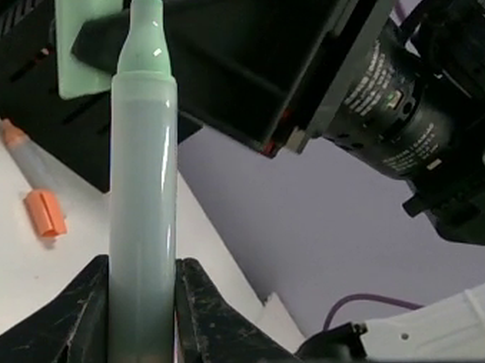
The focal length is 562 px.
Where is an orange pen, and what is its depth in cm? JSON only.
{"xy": [13, 135], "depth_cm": 48.6}
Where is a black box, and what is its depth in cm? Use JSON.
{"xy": [28, 69], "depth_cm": 47.8}
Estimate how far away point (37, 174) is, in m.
0.488
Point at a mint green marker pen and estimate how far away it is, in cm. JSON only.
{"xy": [142, 213], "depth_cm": 12.0}
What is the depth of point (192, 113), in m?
0.217
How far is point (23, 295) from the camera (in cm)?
40.5
